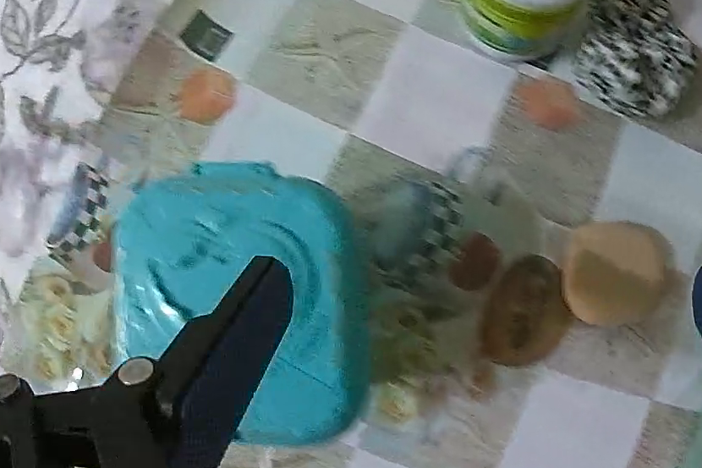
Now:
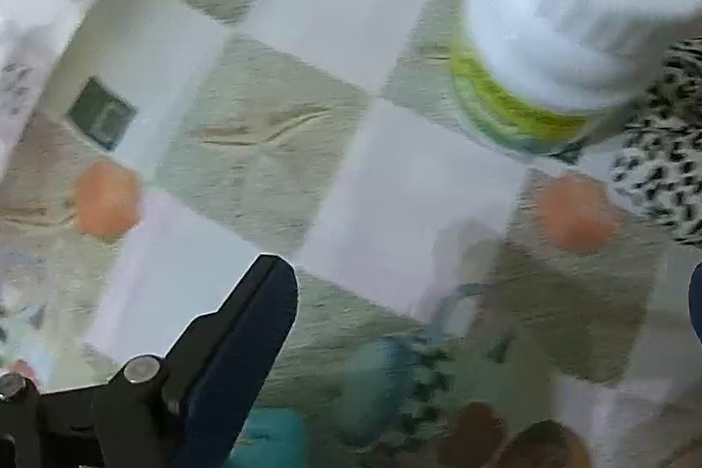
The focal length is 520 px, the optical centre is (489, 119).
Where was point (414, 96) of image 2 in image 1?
[435, 24]
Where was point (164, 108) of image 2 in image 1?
[254, 32]
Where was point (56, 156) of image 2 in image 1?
[169, 65]
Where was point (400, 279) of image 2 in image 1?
[425, 142]
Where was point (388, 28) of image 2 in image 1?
out of view
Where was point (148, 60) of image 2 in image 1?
[243, 0]
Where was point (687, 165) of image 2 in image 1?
[619, 51]
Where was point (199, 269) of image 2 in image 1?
[278, 138]
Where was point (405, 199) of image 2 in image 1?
[429, 89]
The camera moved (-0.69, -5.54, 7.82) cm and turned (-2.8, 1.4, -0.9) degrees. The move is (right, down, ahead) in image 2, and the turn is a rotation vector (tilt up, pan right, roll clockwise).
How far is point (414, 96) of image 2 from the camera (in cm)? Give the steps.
Match in image 1: (435, 24)
Lens distortion: small
Without the rotation = (435, 24) rotated by (2.8, -1.4, 0.9) degrees = (423, -4)
Shift in y = -4 - 96 = -100 px
Pixels from centre = -4 - 119 = -123 px
Depth = (focal length × move down - pixels from centre × move ahead) / shift = (520 × (-5.54) - (-123) × 7.82) / (-100) = (-2880.8 - (-961.86)) / (-100) = -1918.94 / (-100) = 19.2 cm
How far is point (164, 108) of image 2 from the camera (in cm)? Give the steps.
Match in image 1: (254, 32)
Lens distortion: too large to triangulate
Depth by eye ≈ 16.6 cm
